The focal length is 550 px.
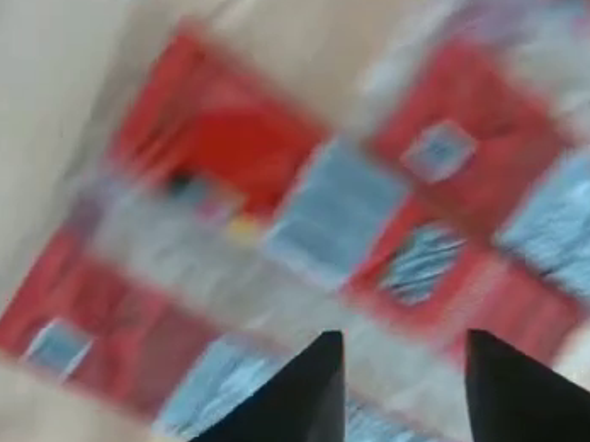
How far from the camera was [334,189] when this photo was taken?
0.162m

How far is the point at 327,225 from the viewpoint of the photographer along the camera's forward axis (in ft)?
0.538

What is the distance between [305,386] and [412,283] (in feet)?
0.333

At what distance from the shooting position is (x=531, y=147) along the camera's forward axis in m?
0.169

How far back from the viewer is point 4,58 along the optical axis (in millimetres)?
143

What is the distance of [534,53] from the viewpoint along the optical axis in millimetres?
163

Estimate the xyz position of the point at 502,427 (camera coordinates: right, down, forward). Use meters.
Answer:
(0.032, 0.032, 0.080)

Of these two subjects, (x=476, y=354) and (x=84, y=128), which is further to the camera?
(x=84, y=128)

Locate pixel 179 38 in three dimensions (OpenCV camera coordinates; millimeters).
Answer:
(-29, -47, 150)

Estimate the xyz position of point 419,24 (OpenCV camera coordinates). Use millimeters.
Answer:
(36, -56, 157)

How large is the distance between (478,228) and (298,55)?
0.251 ft

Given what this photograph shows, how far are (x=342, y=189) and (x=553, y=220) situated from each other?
0.240ft

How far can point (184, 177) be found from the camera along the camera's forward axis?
0.156 metres

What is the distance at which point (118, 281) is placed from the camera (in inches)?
6.27

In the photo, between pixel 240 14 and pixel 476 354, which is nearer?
pixel 476 354

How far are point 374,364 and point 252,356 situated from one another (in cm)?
4.0

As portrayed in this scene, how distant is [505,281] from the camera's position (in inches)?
6.96

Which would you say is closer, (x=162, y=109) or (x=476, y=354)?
(x=476, y=354)

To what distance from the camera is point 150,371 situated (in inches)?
6.54

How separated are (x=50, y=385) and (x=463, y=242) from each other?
5.12 inches

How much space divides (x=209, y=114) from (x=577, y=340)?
0.482ft
